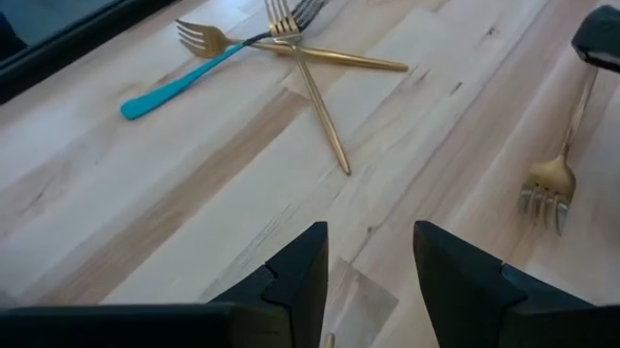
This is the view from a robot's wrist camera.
In the camera view, which way is the gold fork at x=548, y=188 from the utensil at x=204, y=39: left or right?
Answer: Right
Is the turquoise handle at x=141, y=105 to the left of the robot's fingers?
Answer: Yes
If the gold fork at x=548, y=188 were pushed to the utensil at x=204, y=39, would it move closer to the viewer or farther from the viewer?
Answer: Farther
The gold rod-like handle at x=312, y=86 is the target. Which way does the gold fork at x=548, y=188 have to move in the image to reach it, right or left?
Answer: Left
In the camera image, is the turquoise handle at x=141, y=105 up or down from the utensil at x=204, y=39?
Answer: Down
Which way, up or down in the image, would the gold fork at x=548, y=188 have to slide to end up at the utensil at x=204, y=39?
Answer: Up
